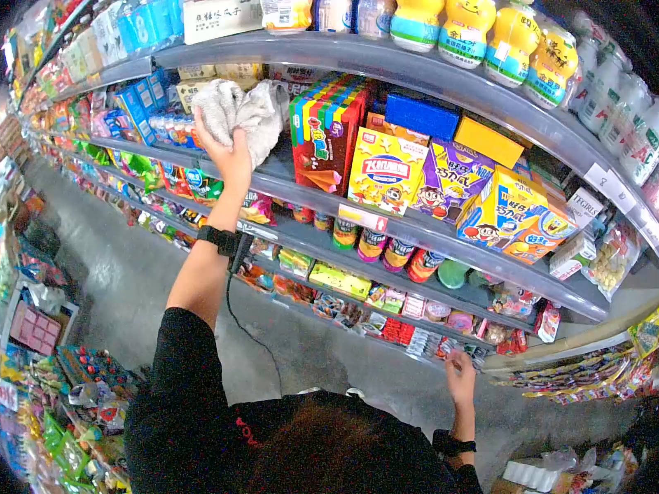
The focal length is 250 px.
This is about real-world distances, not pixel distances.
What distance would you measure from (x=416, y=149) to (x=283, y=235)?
0.483 meters

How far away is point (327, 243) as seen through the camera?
71.0 cm

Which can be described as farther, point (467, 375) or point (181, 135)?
point (181, 135)

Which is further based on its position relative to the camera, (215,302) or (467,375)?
(467,375)

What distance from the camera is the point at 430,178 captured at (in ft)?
1.255

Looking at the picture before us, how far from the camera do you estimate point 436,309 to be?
34.79 inches

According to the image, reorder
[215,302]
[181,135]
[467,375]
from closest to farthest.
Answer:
[215,302] < [467,375] < [181,135]

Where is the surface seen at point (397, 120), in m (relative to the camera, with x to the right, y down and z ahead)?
(0.102, -0.187, 0.335)

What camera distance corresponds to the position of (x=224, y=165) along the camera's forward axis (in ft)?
1.101

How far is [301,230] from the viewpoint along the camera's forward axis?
72.1 centimetres

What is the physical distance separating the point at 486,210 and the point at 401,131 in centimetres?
18.6

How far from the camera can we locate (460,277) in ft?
2.082

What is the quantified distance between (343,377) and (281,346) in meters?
0.359

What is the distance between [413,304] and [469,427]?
0.595 meters

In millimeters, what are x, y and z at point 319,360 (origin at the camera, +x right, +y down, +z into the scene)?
(-52, 581, 1206)

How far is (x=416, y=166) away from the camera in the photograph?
34.6cm

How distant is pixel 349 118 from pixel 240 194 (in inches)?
7.66

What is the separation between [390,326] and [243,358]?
32.22 inches

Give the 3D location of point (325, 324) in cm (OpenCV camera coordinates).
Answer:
(-1.8, 36.9, 117.1)

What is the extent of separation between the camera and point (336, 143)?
361mm

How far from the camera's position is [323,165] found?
413 mm

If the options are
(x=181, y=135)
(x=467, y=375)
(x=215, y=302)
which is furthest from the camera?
(x=181, y=135)
